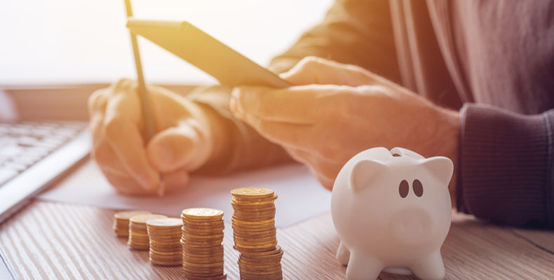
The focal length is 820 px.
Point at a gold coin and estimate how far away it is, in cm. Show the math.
Pixel: (257, 199)
Edge pixels: (233, 199), (278, 197)
Apparent span = √((278 − 233)² + (199 − 197)²) = 45 px
True span ≈ 2.6 cm
Depth = focal length × true span / apparent span = 820 × 2.6 / 45 = 47.4 cm
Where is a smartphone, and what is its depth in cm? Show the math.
Pixel: (205, 53)
Edge pixels: (130, 18), (289, 85)
Apparent span = √((289 − 130)² + (85 − 18)²) = 173 px
True span ≈ 11.3 cm
Depth = focal length × true span / apparent span = 820 × 11.3 / 173 = 53.6 cm
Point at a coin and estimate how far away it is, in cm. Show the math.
Pixel: (252, 192)
Edge pixels: (231, 192), (273, 192)
Apparent span = 273 − 231 = 42 px
True span ≈ 2.5 cm
Depth = focal length × true span / apparent span = 820 × 2.5 / 42 = 48.8 cm
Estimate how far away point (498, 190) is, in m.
0.566
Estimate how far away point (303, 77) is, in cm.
57.7
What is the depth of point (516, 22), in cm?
63.0
